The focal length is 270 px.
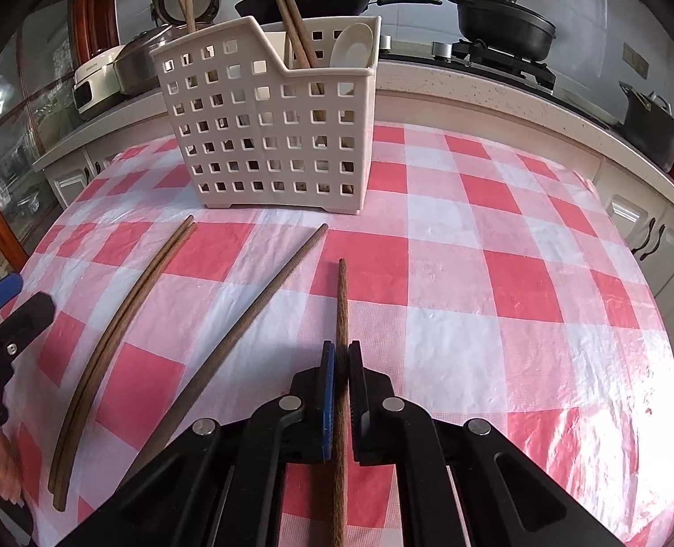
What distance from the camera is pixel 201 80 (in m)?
0.129

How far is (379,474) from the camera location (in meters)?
0.094

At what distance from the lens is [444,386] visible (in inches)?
4.67

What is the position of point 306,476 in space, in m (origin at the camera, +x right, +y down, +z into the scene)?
(-0.014, 0.087, 0.094)

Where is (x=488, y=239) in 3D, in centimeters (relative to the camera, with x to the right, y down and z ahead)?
(11.5, -2.7, 18.6)

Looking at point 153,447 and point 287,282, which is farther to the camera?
point 287,282

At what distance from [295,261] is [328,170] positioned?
0.065 meters

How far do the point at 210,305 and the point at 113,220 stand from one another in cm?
20.4

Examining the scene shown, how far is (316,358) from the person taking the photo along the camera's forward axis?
0.431 feet

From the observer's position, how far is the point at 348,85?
0.128 metres

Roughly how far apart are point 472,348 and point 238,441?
0.121 meters

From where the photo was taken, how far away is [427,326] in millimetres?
141

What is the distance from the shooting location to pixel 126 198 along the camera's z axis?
0.258 metres

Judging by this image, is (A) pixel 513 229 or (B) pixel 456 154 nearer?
(A) pixel 513 229

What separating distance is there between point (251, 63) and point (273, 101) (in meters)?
0.029

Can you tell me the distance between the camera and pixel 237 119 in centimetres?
15.3

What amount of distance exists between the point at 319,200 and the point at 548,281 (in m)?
0.182

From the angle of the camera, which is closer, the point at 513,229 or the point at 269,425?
the point at 269,425

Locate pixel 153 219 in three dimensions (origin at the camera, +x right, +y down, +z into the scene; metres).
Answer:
(-0.178, -0.054, 0.219)

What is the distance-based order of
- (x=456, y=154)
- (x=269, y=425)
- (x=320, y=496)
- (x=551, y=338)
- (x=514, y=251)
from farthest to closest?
1. (x=456, y=154)
2. (x=514, y=251)
3. (x=551, y=338)
4. (x=320, y=496)
5. (x=269, y=425)

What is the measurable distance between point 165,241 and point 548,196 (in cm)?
39.1

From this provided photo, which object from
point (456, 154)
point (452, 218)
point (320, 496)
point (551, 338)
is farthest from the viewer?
point (456, 154)

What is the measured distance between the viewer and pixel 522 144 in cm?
31.3
